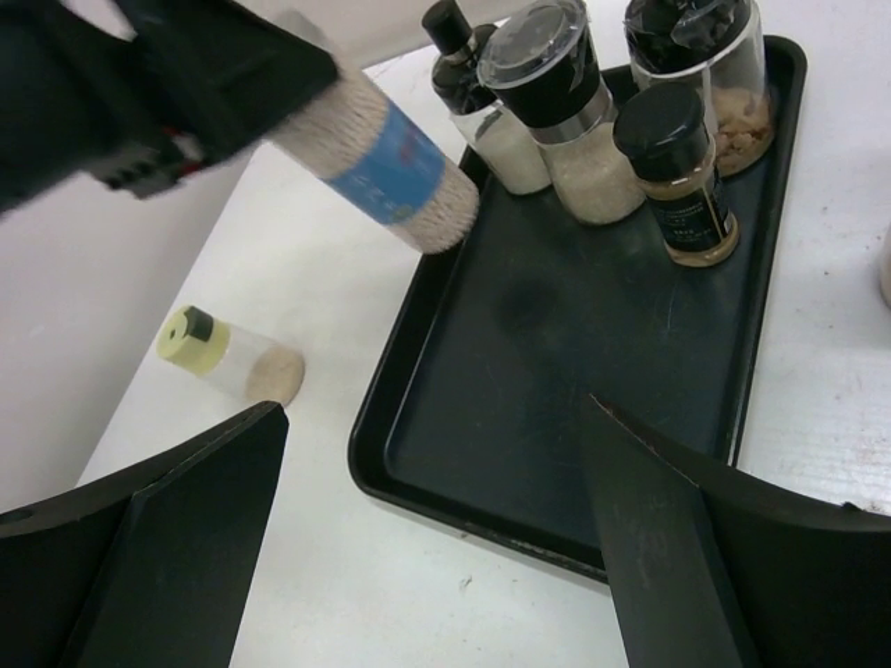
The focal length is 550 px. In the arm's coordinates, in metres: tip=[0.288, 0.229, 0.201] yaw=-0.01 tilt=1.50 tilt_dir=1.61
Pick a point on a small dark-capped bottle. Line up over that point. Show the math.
Small dark-capped bottle: pixel (666, 142)
Going straight down, the gripper lands at: (638, 547)
Offset right in the image ≈ 0.077 m
Offset up in the image ≈ 0.140 m
Image right, in the arm's axes = (cos(yaw), sin(yaw)) = (cos(-0.01), sin(-0.01)) = (1.000, -0.010)
Image up, in the arm's axes = (-sin(yaw), cos(yaw)) = (0.010, 1.000)
Move = offset right × image right + offset up × image up = 0.077 × (1.000, -0.010) + 0.140 × (0.010, 1.000) = (0.078, 0.139) m
Goal = tip + move = (0.288, 0.229) + (0.078, 0.139) = (0.366, 0.368) m
Distance to move = √(0.078² + 0.139²) = 0.159 m
Already lined up (within 0.02 m)? 0.159 ≥ 0.02, so no
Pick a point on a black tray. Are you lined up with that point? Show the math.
Black tray: pixel (552, 309)
Going straight down, the gripper lands at: (638, 547)
Offset right in the image ≈ -0.025 m
Offset up in the image ≈ 0.155 m
Image right, in the arm's axes = (cos(yaw), sin(yaw)) = (cos(-0.01), sin(-0.01)) = (1.000, -0.010)
Image up, in the arm's axes = (-sin(yaw), cos(yaw)) = (0.010, 1.000)
Move = offset right × image right + offset up × image up = -0.025 × (1.000, -0.010) + 0.155 × (0.010, 1.000) = (-0.023, 0.155) m
Goal = tip + move = (0.288, 0.229) + (-0.023, 0.155) = (0.265, 0.384) m
Distance to move = √((-0.023)² + 0.155²) = 0.157 m
Lined up (within 0.02 m)? 0.157 ≥ 0.02, so no
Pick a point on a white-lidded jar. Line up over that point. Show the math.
White-lidded jar: pixel (242, 362)
Going straight down, the gripper lands at: (638, 547)
Offset right in the image ≈ -0.267 m
Offset up in the image ≈ 0.168 m
Image right, in the arm's axes = (cos(yaw), sin(yaw)) = (cos(-0.01), sin(-0.01)) = (1.000, -0.010)
Image up, in the arm's axes = (-sin(yaw), cos(yaw)) = (0.010, 1.000)
Move = offset right × image right + offset up × image up = -0.267 × (1.000, -0.010) + 0.168 × (0.010, 1.000) = (-0.265, 0.171) m
Goal = tip + move = (0.288, 0.229) + (-0.265, 0.171) = (0.023, 0.400) m
Distance to move = √((-0.265)² + 0.171²) = 0.315 m
Already lined up (within 0.02 m)? 0.315 ≥ 0.02, so no
